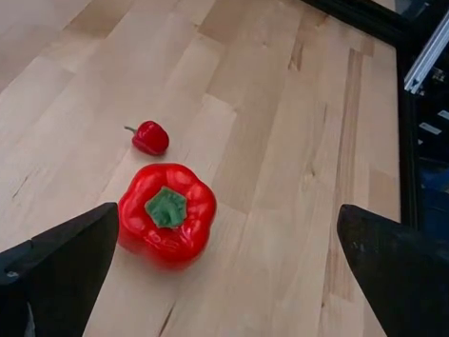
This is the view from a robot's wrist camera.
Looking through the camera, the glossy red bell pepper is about 21.5 cm away.
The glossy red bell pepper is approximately 6.7 cm in width.
